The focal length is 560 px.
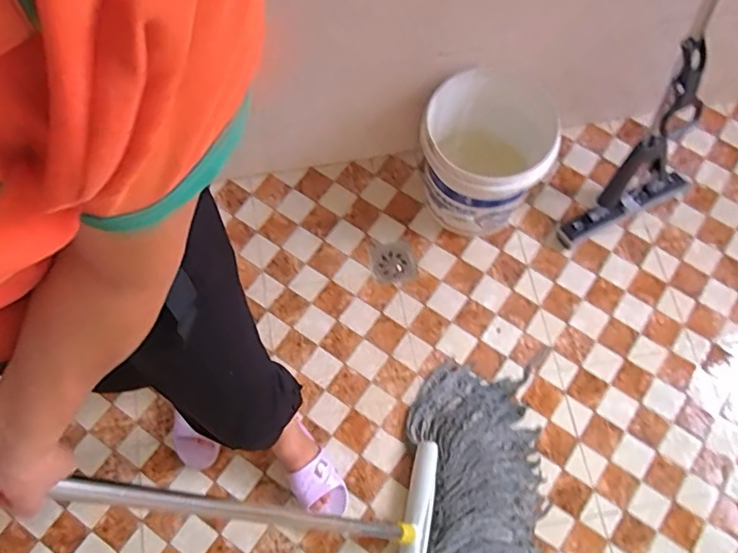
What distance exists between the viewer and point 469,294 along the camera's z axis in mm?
1247

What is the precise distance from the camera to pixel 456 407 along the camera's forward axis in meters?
1.11

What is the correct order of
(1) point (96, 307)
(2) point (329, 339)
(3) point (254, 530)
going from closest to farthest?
(1) point (96, 307), (3) point (254, 530), (2) point (329, 339)

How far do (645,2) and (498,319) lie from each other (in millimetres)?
636

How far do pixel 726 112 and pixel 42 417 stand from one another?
5.259 feet

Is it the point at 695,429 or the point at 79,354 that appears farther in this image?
the point at 695,429

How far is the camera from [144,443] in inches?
44.21

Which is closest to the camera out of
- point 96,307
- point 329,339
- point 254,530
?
point 96,307

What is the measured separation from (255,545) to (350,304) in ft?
1.76

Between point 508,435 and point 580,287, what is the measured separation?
39.1cm

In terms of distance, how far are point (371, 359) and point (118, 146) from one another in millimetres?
1039

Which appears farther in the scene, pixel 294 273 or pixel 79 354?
pixel 294 273

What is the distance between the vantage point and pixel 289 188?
1.35 meters

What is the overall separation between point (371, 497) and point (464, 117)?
814 millimetres

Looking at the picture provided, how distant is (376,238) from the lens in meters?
1.30

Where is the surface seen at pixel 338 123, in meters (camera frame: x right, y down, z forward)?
(-0.071, -0.354, 1.362)

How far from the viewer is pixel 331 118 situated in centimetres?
136.2

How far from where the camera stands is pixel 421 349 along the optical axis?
1201mm

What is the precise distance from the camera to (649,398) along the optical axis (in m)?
1.16

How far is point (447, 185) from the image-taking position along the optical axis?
1.15 metres

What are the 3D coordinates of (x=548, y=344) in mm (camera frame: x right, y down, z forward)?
(388, 151, 1200)

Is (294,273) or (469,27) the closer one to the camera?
(469,27)

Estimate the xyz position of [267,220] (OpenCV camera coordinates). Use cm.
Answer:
(-23.3, -12.5, 130.8)
